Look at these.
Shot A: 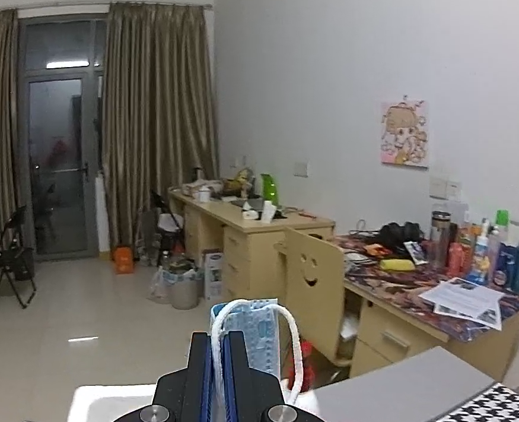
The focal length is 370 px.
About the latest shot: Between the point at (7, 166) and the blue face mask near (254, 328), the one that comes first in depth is the blue face mask near (254, 328).
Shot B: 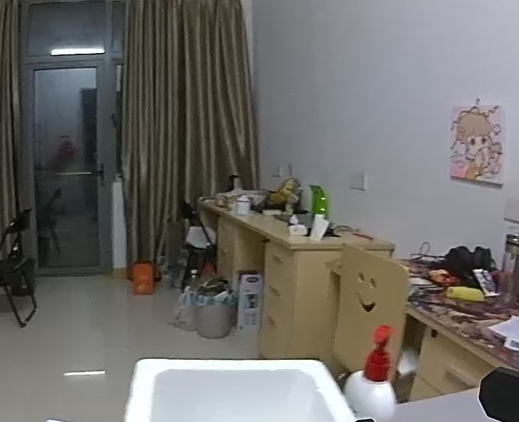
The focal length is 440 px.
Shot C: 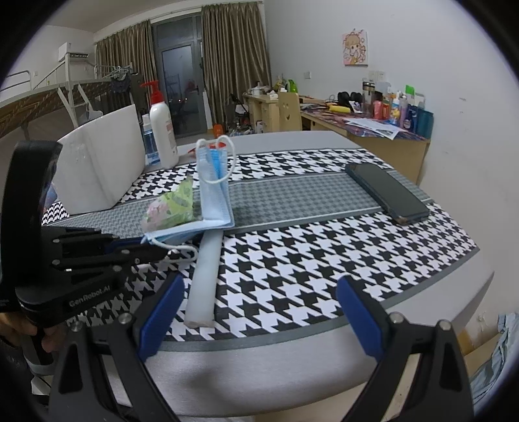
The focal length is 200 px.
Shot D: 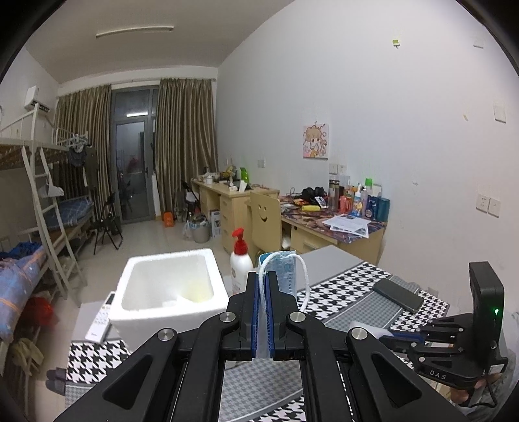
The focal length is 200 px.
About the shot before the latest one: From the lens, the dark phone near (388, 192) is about 0.25 m away.
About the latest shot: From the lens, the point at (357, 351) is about 0.05 m away.
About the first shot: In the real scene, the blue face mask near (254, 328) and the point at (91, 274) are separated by 3.43 m, point to point.
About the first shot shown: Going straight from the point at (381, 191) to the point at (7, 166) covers 3.31 m.
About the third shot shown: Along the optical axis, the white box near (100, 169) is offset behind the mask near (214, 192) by 0.05 m.
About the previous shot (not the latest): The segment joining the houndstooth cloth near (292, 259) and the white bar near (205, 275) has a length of 0.08 m.
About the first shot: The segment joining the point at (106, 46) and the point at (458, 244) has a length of 3.54 m.
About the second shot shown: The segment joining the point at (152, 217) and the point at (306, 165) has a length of 1.47 m.
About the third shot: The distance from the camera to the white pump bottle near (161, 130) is 0.34 m.
